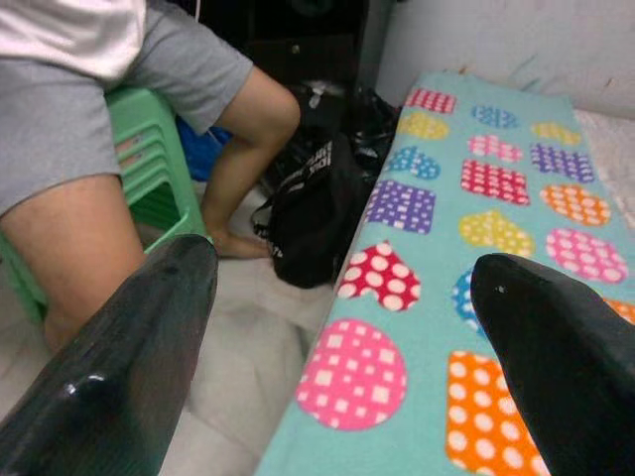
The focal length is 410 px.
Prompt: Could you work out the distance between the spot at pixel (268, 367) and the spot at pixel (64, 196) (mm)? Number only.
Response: 596

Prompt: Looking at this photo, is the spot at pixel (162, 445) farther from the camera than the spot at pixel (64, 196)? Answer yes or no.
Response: No

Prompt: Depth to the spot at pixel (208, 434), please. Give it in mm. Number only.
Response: 810

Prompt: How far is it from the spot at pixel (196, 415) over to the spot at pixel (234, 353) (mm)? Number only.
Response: 155

